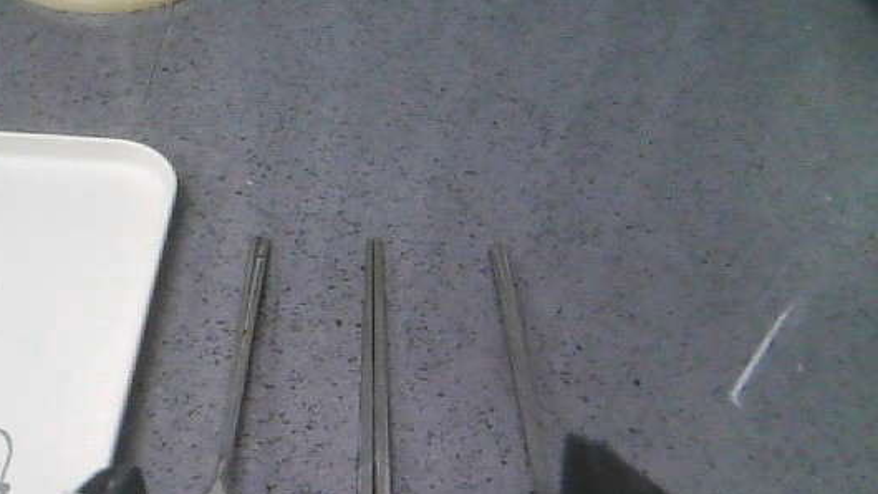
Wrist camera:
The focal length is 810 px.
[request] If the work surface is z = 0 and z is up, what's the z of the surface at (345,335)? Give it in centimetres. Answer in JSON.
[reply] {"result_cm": 0.0}
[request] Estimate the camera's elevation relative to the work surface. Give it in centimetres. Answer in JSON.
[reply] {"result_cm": 27.2}
